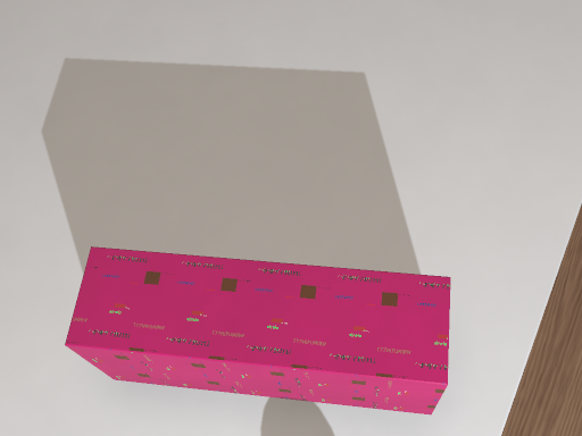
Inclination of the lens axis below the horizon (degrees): 64
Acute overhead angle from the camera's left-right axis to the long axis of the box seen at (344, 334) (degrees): 7
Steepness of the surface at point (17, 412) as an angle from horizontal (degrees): 0
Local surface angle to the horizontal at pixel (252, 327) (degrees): 0
